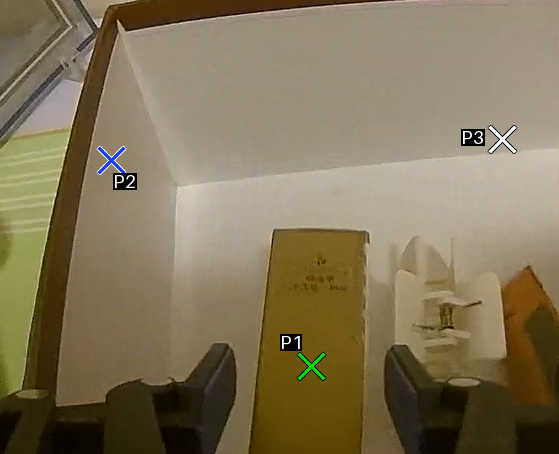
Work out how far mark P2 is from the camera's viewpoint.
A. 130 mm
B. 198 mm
B.
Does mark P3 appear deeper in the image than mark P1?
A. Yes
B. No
A.
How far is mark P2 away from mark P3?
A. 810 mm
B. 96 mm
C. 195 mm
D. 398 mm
C.
